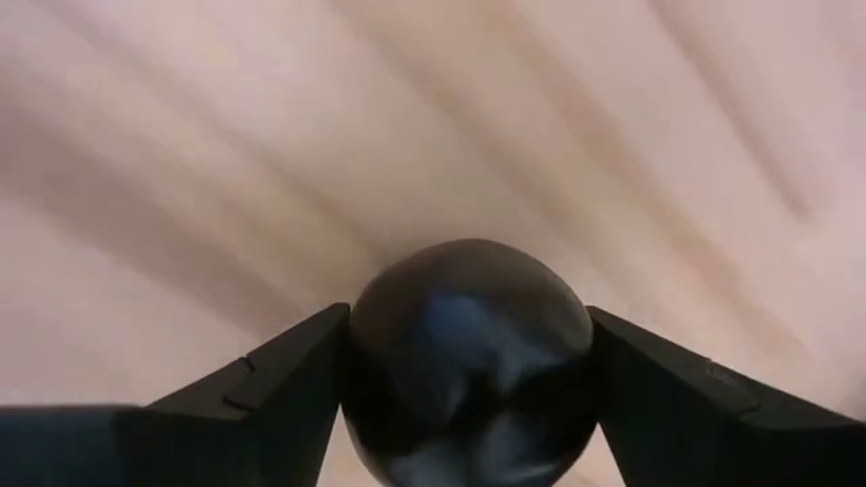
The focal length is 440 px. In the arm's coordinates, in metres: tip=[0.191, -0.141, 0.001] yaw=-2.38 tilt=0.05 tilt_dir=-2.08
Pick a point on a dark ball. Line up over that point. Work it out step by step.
Dark ball: pixel (466, 359)
Spot straight below the gripper: (471, 321)
Gap right in the picture ≈ -0.005 m
Gap up in the picture ≈ 0.008 m (as if seen from straight overhead; perspective puts the point's pixel below the landing spot)
Picture right, in the arm's axes = (cos(yaw), sin(yaw)) = (cos(-2.38), sin(-2.38)) = (-0.724, -0.690)
Picture up, in the arm's axes = (-sin(yaw), cos(yaw)) = (0.690, -0.724)
Move = gap right × picture right + gap up × picture up = -0.005 × (-0.724, -0.690) + 0.008 × (0.690, -0.724) = (0.009, -0.002) m
Goal = tip + move = (0.191, -0.141) + (0.009, -0.002) = (0.200, -0.143) m
Distance to move = √(0.009² + (-0.002)²) = 0.009 m
Lined up already (within 0.02 m)? 0.009 < 0.02, so yes
